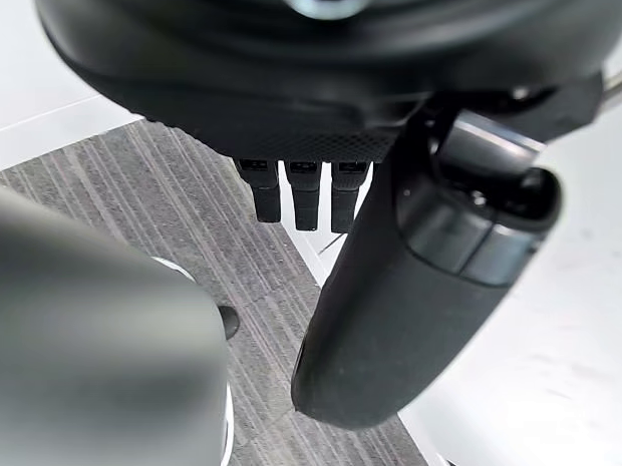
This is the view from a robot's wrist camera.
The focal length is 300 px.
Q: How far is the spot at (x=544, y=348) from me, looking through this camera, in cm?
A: 21.2
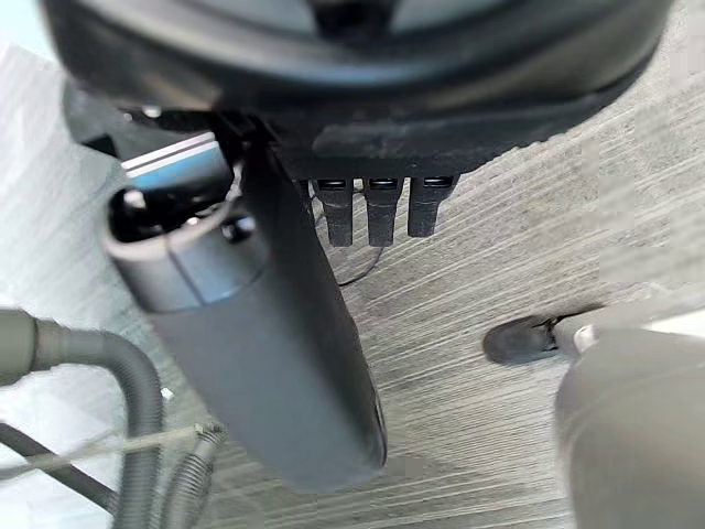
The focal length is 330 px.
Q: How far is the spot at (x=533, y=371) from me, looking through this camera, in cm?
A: 55.3
